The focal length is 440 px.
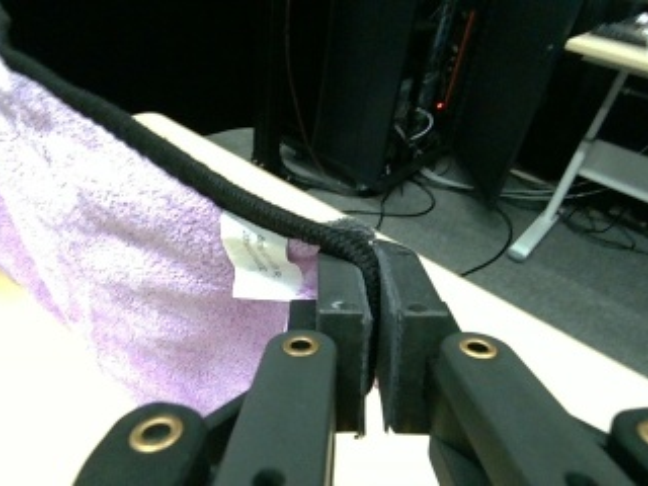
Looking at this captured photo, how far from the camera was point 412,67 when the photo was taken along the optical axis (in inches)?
70.06

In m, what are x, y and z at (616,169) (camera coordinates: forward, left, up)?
(1.703, -1.131, 0.286)

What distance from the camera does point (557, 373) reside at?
0.386 metres

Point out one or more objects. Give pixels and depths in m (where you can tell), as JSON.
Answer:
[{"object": "white label", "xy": [260, 262], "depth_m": 0.119}, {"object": "towel", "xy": [75, 231]}]

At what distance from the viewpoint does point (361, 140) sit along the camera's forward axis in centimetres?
180.2

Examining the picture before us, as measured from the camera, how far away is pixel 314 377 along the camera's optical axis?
6.3cm

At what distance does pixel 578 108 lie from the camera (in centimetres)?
192.6

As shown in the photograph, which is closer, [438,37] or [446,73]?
[438,37]

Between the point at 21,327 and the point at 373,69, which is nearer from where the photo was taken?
the point at 21,327

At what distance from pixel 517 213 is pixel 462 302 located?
5.785ft

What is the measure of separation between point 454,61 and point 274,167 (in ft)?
3.070

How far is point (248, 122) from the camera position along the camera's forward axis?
6.346 ft

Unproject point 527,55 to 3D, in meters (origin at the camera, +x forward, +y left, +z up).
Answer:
(1.507, -0.697, 0.642)

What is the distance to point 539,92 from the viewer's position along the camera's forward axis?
1447 mm

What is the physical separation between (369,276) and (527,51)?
170.7 centimetres

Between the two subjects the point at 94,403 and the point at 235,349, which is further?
the point at 94,403

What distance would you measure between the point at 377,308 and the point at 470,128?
2.000 metres

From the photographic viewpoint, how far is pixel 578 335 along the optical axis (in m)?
1.440
